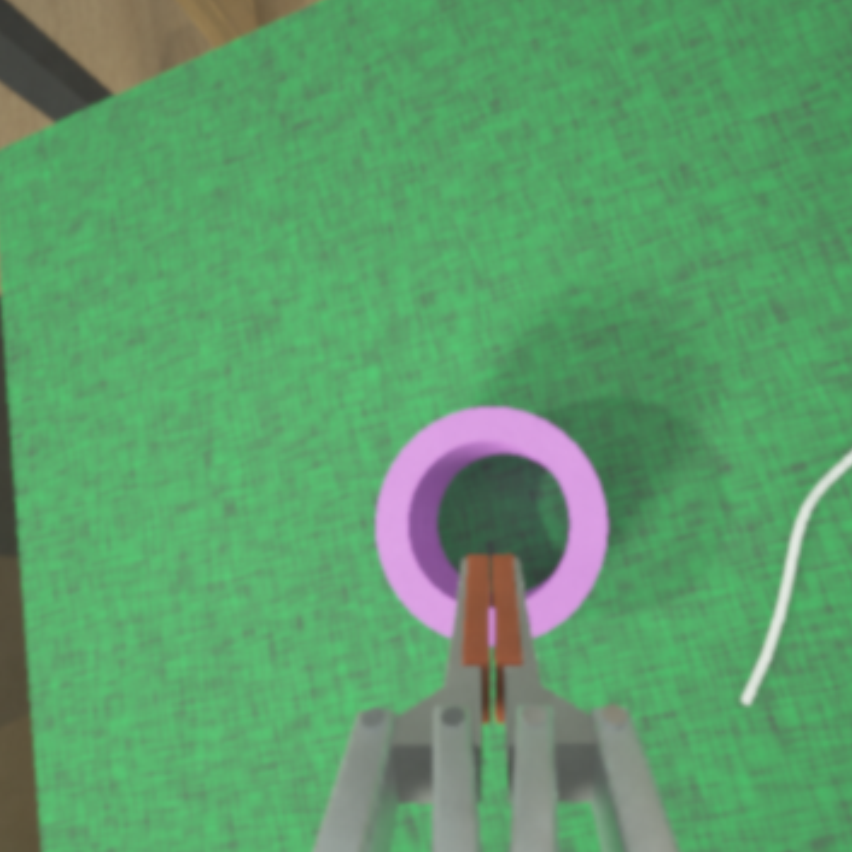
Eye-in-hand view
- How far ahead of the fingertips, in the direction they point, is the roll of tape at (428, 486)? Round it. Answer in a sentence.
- The gripper's remaining advance to be level with the roll of tape at (428, 486) is 11 centimetres.
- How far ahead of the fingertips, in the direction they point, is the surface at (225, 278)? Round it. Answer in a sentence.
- The gripper's remaining advance to be level with the surface at (225, 278) is 23 centimetres.
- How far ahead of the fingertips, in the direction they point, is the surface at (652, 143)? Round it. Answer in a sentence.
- The gripper's remaining advance to be level with the surface at (652, 143) is 21 centimetres.
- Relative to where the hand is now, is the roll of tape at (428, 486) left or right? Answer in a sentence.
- The roll of tape at (428, 486) lies to the gripper's left.
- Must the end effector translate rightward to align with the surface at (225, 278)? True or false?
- false
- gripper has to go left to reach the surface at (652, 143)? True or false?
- false
